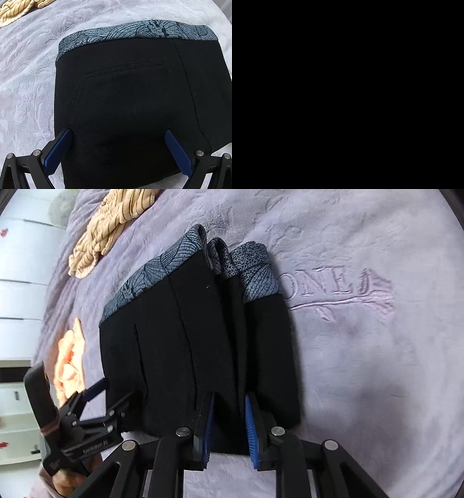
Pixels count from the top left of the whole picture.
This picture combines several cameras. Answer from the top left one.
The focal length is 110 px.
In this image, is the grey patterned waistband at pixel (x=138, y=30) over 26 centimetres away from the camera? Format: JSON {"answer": false}
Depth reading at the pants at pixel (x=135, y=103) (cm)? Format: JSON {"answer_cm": 10}
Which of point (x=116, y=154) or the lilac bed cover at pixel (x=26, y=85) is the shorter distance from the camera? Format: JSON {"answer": "point (x=116, y=154)"}
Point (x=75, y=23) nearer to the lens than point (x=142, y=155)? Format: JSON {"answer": false}
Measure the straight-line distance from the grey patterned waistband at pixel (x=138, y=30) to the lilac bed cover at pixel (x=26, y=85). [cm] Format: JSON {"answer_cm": 20}
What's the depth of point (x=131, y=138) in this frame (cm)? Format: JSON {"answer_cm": 9}
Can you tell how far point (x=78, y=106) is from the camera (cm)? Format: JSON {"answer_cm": 10}
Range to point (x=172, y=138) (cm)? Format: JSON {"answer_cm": 8}
